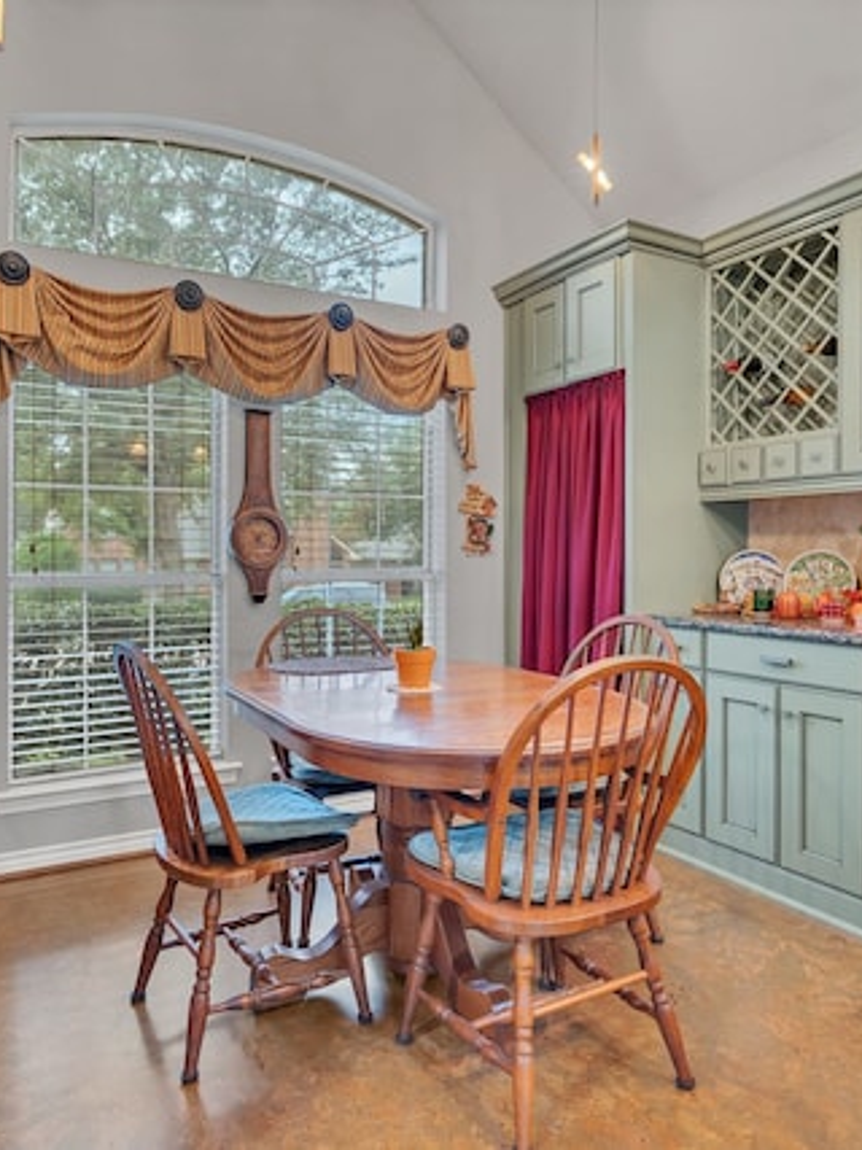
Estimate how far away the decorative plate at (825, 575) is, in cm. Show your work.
Edge pixels: (785, 576), (854, 569)
True size ~ 27.7 cm
Size in the image = sqrt((854 - 785)**2 + (576 - 569)**2) = 69 px
Focal length ~ 860 px
Depth = focal length * true size / size in the image = 860 * 27.7 / 69 = 345.2 cm
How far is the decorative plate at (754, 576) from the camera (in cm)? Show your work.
Edge pixels: (717, 576), (784, 576)
True size ~ 28.4 cm
Size in the image = 784 - 717 = 67 px
Depth = focal length * true size / size in the image = 860 * 28.4 / 67 = 364.5 cm
